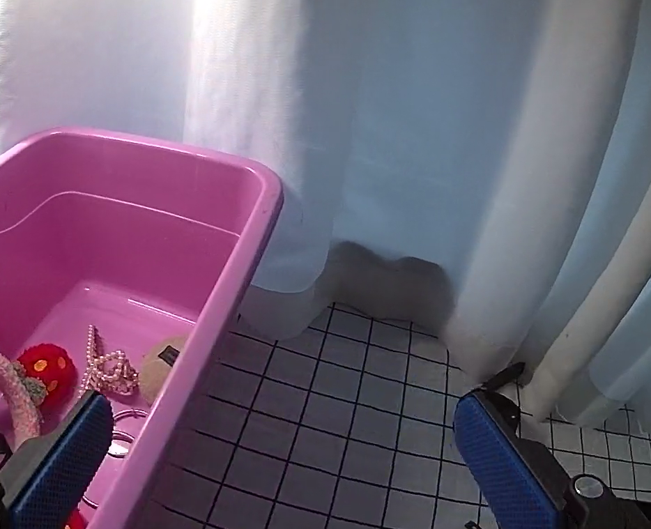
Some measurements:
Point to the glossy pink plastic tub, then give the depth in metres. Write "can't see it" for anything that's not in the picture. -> column 20, row 297, 0.333 m
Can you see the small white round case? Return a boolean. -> False
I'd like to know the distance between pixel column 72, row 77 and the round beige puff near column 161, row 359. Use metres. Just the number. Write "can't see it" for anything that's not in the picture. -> 0.269
